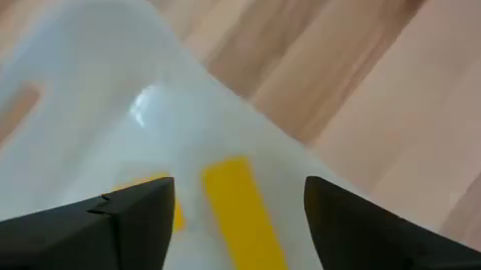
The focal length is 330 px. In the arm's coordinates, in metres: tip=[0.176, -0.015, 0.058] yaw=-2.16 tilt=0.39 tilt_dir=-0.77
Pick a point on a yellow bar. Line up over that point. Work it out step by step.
Yellow bar: at (248, 231)
Going straight down, the gripper lands at: (219, 174)
Gap right in the image ≈ 0.015 m
Gap up in the image ≈ -0.031 m
Image right, in the arm's axes = (cos(yaw), sin(yaw)) = (cos(-2.16), sin(-2.16)) = (-0.556, -0.831)
Image up, in the arm's axes = (-sin(yaw), cos(yaw)) = (0.831, -0.556)
Move = gap right · image right + gap up · image up = 0.015 · (-0.556, -0.831) + (-0.031) · (0.831, -0.556) = (-0.034, 0.005) m
Target = tip + move = (0.176, -0.015) + (-0.034, 0.005) = (0.142, -0.010) m
Length of the move = √((-0.034)² + 0.005²) = 0.034 m
Lined up already (within 0.02 m)? 0.034 ≥ 0.02, so no
